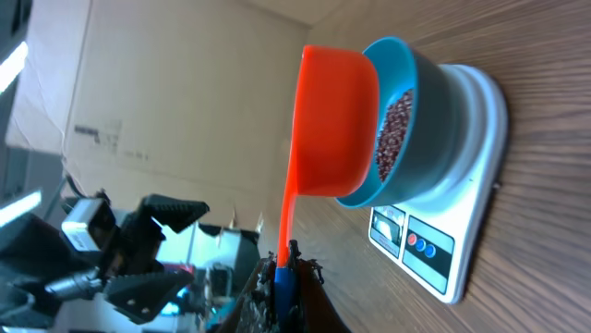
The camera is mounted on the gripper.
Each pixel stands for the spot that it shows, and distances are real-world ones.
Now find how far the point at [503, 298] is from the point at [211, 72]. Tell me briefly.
I'd say 89.5 centimeters.
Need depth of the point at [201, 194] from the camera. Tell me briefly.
The camera is 103.1 centimeters from the point at [201, 194].
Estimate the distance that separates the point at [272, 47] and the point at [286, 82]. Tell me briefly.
11.9 centimeters or so.
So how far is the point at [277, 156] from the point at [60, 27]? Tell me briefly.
They're about 72.0 centimeters apart.
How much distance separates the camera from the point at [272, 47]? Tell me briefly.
94.0 centimeters from the camera.
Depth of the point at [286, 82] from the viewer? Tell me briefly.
That's 99.8 centimeters.
